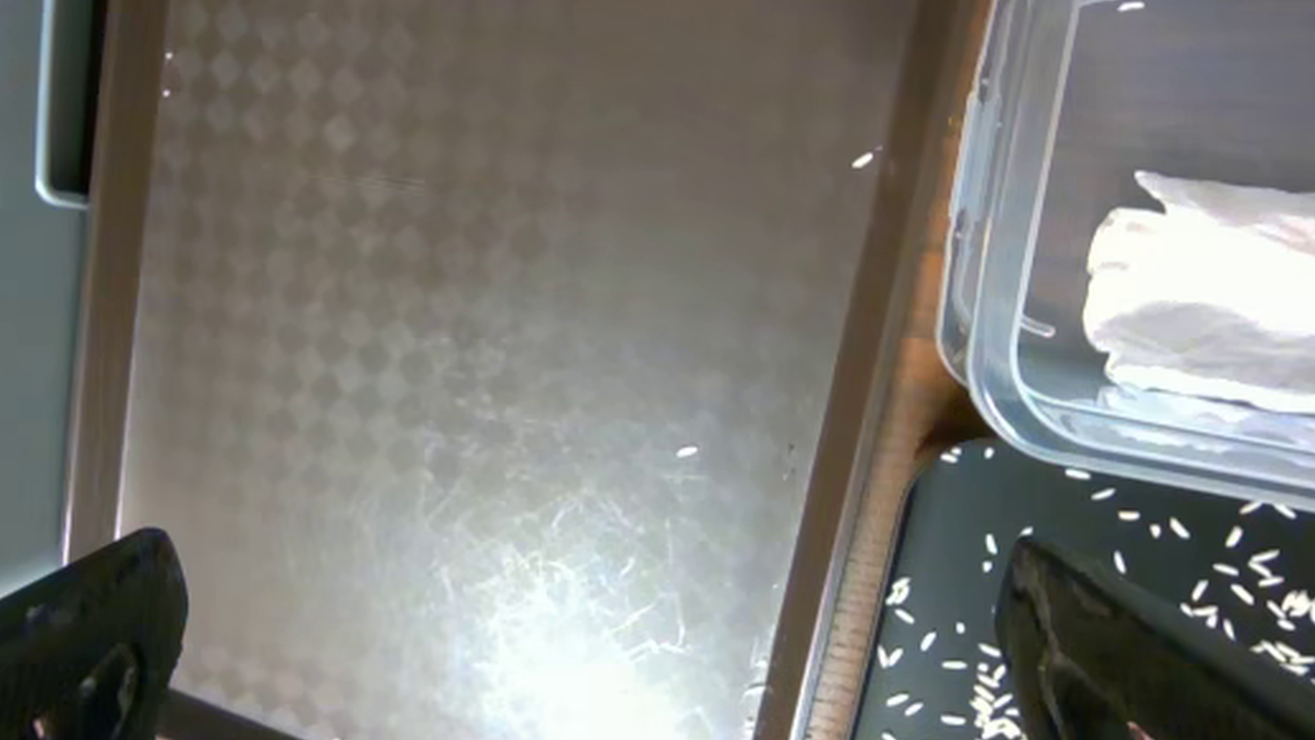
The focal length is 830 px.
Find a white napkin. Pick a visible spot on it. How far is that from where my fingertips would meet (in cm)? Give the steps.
Where the fingertips would meet: pixel (578, 607), depth ≈ 9.5 cm
White napkin: pixel (1250, 293), depth ≈ 21.1 cm
Forward = object depth − fingertip depth = 21.1 − 9.5 = 11.6 cm
Right of the fingertips ≈ 17.3 cm
Down from the fingertips ≈ -3.8 cm
Distance = √(forward² + right² + down²) = √(11.6² + 17.3² + (-3.8)²) = 21.2 cm
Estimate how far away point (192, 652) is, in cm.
34.3
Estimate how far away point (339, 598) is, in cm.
32.2
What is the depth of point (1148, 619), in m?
0.07
